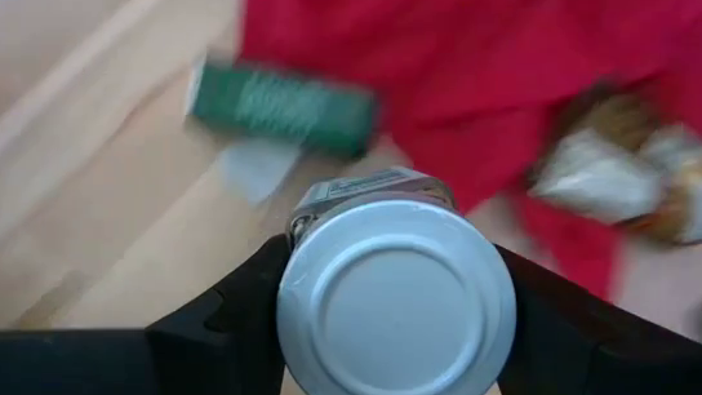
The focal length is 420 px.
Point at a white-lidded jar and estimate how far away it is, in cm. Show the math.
Pixel: (398, 298)
Edge pixels: (278, 291), (514, 291)
Apparent size = 514 - 278 = 236 px
Actual size ~ 4.5 cm
Depth = focal length * actual size / apparent size = 420 * 4.5 / 236 = 8.0 cm
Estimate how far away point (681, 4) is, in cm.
24.1
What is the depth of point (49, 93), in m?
0.23
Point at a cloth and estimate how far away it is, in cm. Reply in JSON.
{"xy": [460, 54], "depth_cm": 24.4}
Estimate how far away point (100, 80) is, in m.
0.23
